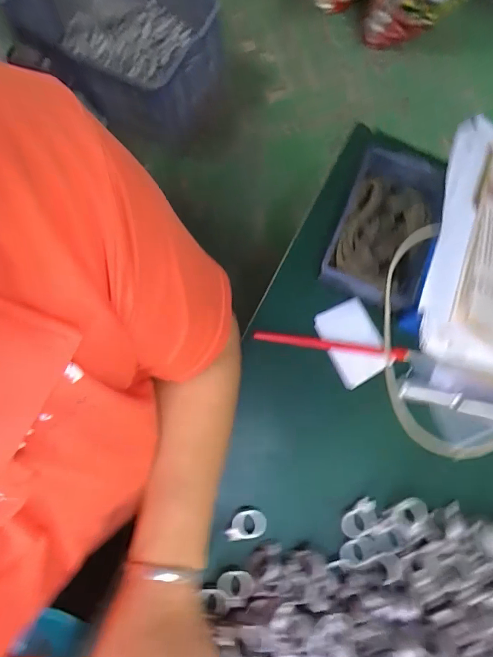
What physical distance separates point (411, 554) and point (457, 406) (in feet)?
0.48

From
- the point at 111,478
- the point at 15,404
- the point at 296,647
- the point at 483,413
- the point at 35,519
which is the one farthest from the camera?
the point at 483,413

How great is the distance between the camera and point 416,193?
0.42m

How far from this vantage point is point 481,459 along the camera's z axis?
0.40 m

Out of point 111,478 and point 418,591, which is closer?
point 111,478

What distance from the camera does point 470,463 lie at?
0.40 meters

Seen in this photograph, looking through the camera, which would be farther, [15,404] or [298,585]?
[298,585]

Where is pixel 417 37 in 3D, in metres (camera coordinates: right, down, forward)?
(0.618, -1.054, 1.404)

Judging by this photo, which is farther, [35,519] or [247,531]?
[247,531]

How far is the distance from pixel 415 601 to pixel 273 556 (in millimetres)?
130

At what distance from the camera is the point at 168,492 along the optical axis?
11.54 inches

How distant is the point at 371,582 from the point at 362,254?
0.31 metres

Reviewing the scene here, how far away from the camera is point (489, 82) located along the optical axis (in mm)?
1473

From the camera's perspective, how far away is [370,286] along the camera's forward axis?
0.38 m

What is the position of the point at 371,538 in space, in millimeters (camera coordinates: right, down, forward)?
(123, 207, 385)

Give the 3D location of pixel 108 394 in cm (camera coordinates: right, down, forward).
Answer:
(-7.5, 3.6, 21.1)

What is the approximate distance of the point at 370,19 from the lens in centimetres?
144.2

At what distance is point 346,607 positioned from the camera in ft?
1.17

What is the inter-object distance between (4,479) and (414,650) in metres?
0.36

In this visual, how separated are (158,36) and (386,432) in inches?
63.03

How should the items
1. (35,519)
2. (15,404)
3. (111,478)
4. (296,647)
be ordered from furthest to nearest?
(296,647) → (111,478) → (35,519) → (15,404)

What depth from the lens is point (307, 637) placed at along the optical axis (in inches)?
13.46

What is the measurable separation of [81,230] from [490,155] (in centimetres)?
36.4
